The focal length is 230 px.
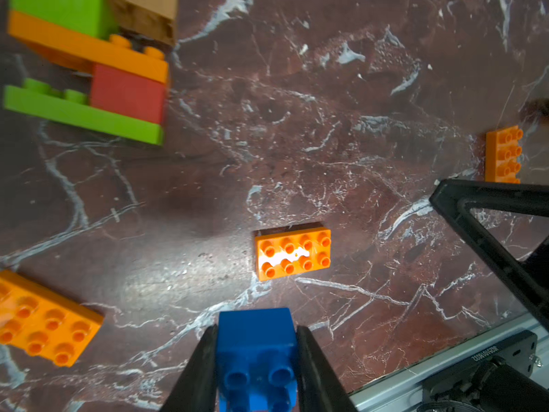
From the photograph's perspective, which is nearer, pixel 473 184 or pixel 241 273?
pixel 473 184

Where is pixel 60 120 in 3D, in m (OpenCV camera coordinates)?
(-0.101, -0.038, 0.101)

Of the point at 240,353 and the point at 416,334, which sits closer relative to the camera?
the point at 240,353

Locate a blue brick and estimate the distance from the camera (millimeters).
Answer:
(255, 359), 83 millimeters

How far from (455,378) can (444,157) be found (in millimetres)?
257

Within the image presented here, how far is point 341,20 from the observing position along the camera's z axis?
178 millimetres

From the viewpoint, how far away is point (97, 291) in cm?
14.7

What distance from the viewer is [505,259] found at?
0.119 m

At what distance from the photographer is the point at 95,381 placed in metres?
0.156

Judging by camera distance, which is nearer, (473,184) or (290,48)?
(473,184)

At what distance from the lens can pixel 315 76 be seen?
17.8 centimetres

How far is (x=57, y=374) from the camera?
0.146 m

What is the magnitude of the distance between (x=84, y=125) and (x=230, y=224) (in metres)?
0.103

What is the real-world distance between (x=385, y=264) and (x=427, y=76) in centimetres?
16.7

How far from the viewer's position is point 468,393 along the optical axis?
30.7 centimetres

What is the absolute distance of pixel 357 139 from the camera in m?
0.202

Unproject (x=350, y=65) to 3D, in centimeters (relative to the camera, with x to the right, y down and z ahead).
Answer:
(5.9, -10.4, 18.7)

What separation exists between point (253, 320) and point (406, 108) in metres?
0.214
